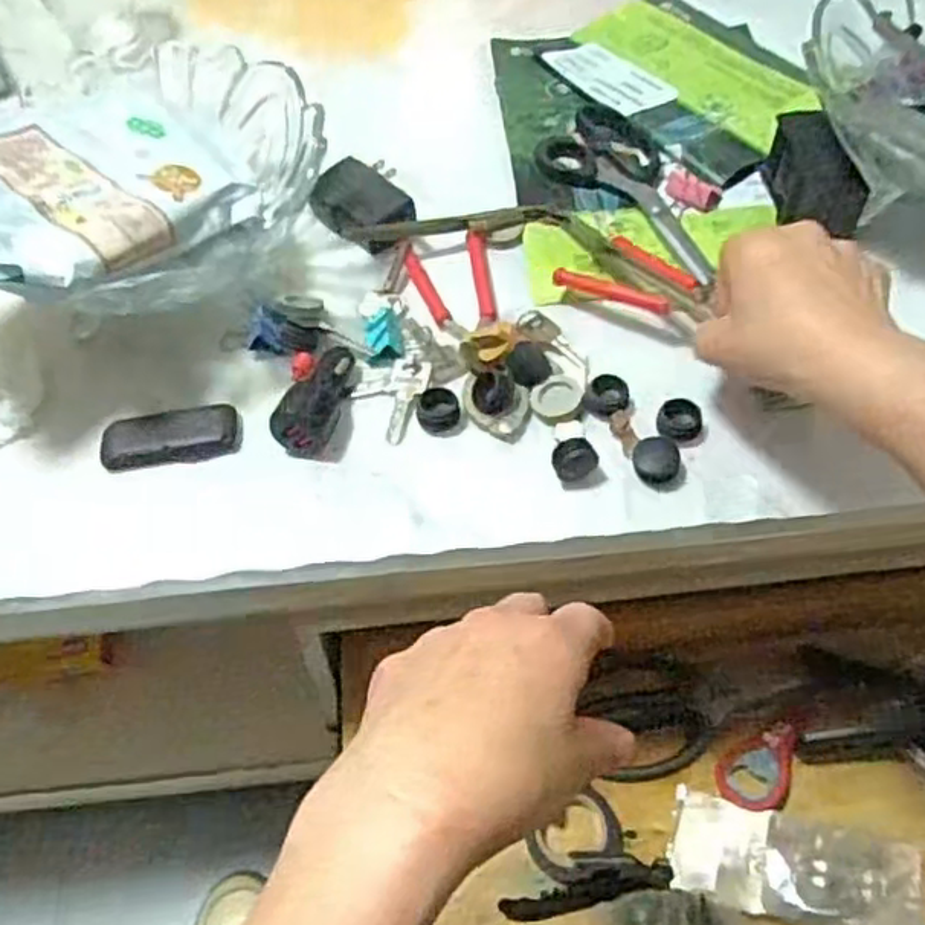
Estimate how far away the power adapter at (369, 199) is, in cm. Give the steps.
Endpoints: (315, 182), (393, 244)
Physical size: about 6.6 cm
Size in the image = sqrt((393 - 315)^2 + (244 - 182)^2) = 100 px
Focal length: about 890 px
Distance from the camera = focal length * physical size / size in the image = 890 * 6.6 / 100 = 58.7 cm
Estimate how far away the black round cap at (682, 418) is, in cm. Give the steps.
Endpoints: (656, 421), (703, 421)
Physical size: about 2.6 cm
Size in the image = 703 - 656 = 47 px
Distance from the camera = focal length * physical size / size in the image = 890 * 2.6 / 47 = 49.2 cm
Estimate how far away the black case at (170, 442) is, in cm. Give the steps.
Endpoints: (99, 448), (241, 428)
Physical size: about 8.0 cm
Size in the image = sqrt((241 - 99)^2 + (448 - 428)^2) = 143 px
Distance from the camera = focal length * physical size / size in the image = 890 * 8.0 / 143 = 49.8 cm
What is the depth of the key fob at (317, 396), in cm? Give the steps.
Endpoints: (347, 348), (287, 454)
Physical size: about 6.8 cm
Size in the image = sqrt((347 - 287)^2 + (454 - 348)^2) = 122 px
Distance from the camera = focal length * physical size / size in the image = 890 * 6.8 / 122 = 49.6 cm
